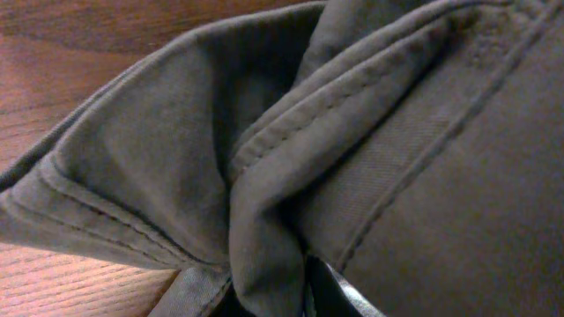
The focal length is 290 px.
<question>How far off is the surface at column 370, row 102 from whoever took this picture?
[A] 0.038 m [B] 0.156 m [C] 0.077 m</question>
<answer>C</answer>
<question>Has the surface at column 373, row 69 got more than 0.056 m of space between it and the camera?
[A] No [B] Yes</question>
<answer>B</answer>
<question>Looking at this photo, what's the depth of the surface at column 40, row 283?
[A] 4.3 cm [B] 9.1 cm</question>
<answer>B</answer>
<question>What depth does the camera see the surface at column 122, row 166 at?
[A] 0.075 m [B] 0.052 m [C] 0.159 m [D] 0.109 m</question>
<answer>A</answer>
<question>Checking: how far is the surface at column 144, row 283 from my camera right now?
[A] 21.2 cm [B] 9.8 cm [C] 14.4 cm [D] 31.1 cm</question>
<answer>B</answer>
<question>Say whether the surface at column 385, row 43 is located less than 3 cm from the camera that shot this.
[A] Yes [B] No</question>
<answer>B</answer>
